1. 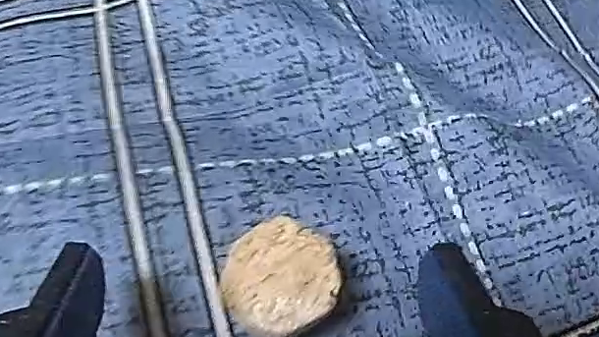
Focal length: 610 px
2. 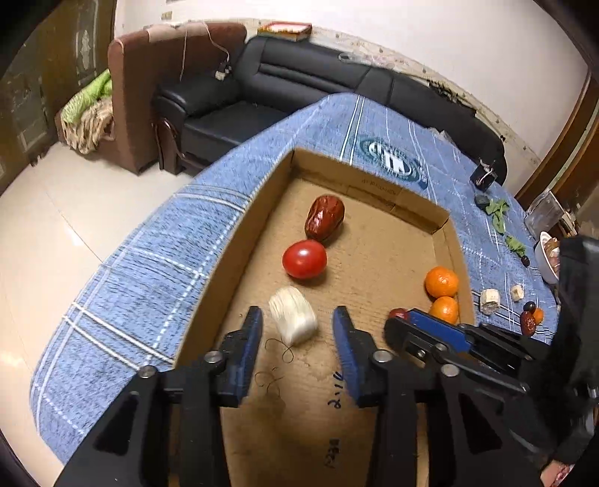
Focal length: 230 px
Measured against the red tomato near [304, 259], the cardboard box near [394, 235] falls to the right in the image.
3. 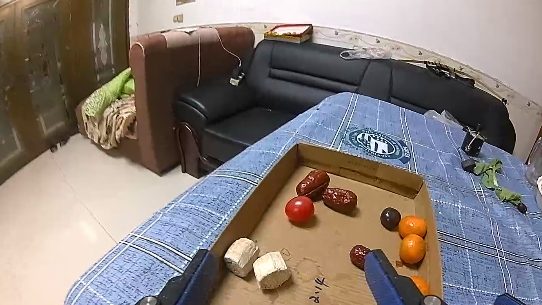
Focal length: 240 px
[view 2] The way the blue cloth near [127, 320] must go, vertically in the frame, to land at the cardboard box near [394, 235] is up.
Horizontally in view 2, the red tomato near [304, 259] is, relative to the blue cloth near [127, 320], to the right.
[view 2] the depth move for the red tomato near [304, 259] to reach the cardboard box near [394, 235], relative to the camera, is farther
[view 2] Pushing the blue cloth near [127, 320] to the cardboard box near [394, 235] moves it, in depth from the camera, farther
